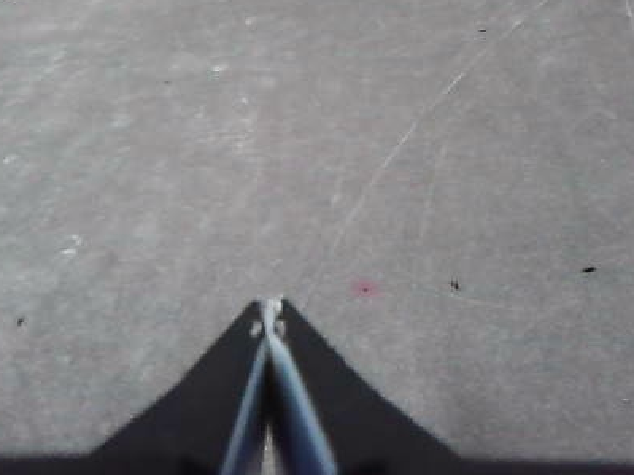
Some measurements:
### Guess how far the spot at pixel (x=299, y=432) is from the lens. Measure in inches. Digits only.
3.8

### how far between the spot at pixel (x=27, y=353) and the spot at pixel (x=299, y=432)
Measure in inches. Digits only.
9.8

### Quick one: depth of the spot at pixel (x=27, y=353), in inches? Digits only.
12.2

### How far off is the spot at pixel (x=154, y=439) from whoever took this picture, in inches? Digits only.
3.2

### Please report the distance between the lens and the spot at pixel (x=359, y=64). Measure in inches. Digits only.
18.8

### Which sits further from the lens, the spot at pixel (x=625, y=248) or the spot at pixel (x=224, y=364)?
spot at pixel (x=625, y=248)

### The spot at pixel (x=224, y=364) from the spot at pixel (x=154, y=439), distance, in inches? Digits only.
0.8

